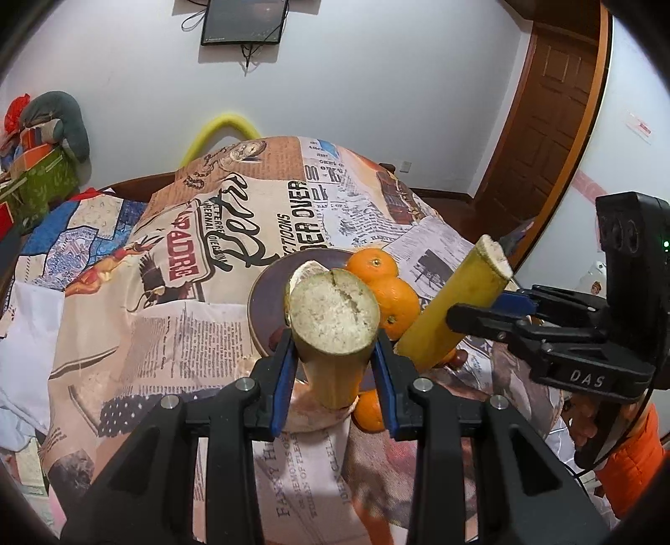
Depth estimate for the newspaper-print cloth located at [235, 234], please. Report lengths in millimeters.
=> 366 millimeters.
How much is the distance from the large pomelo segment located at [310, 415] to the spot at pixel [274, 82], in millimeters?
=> 1456 millimeters.
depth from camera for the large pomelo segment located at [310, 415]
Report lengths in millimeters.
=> 175 millimeters.
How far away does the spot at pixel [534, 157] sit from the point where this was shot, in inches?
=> 56.5 inches.
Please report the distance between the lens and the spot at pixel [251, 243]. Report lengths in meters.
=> 0.357 meters.
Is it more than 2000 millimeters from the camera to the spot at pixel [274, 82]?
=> Nope.
